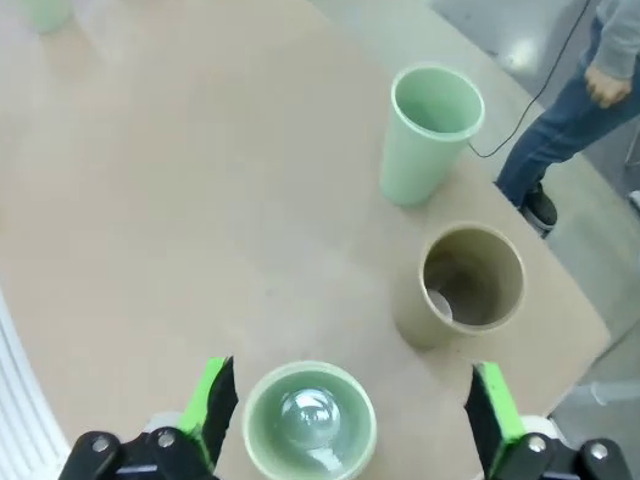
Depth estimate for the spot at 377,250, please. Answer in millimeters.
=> approximately 488 millimeters
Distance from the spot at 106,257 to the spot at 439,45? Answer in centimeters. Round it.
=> approximately 181 centimeters
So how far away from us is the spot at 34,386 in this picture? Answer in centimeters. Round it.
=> approximately 55 centimeters
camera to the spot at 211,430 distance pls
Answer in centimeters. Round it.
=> approximately 10 centimeters
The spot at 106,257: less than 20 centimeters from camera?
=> no
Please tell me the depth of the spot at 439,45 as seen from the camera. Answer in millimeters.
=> approximately 1820 millimeters
